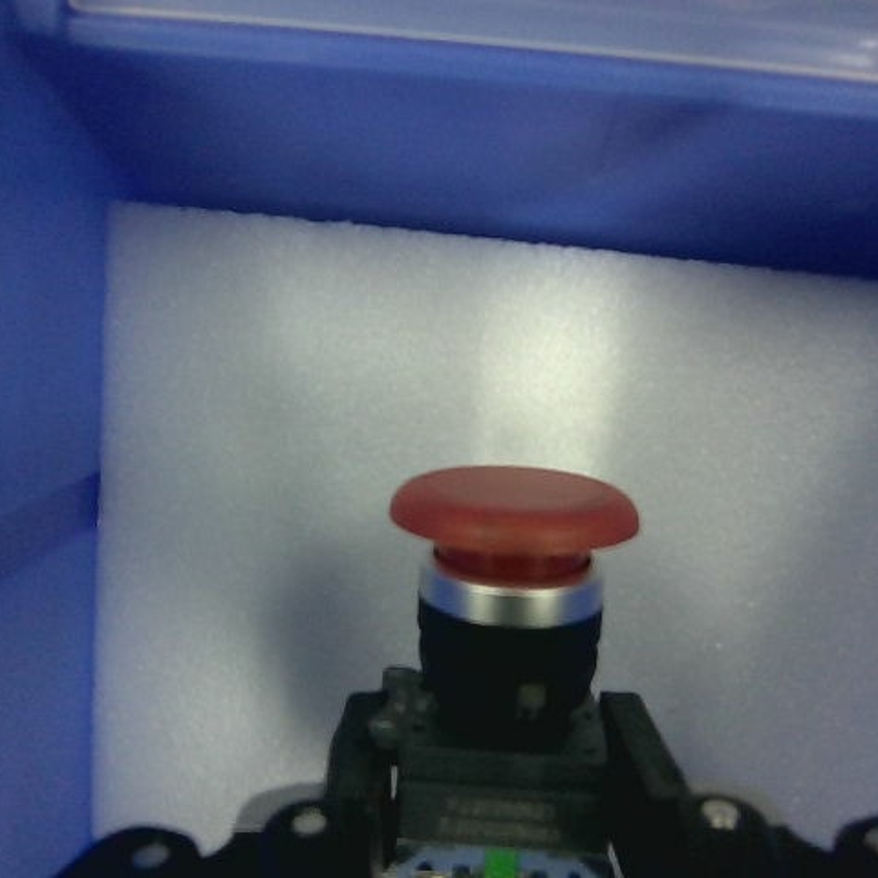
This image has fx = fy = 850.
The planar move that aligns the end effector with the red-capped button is 0.1 inches to the right and 1.9 inches up.
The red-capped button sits 5.1 inches from the camera.
